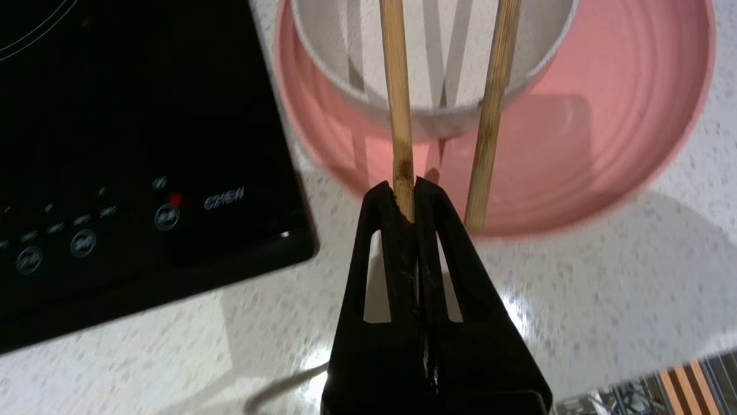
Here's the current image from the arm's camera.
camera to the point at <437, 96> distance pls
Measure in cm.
It's roughly 21.9 cm from the lens.

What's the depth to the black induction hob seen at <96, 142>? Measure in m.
Roughly 0.232 m.

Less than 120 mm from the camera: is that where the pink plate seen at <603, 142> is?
No.

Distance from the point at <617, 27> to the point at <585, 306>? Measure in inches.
Looks like 5.6 in.

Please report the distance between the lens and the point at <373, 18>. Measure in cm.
Maybe 22.7 cm.

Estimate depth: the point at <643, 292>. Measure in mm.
It's roughly 194 mm from the lens.

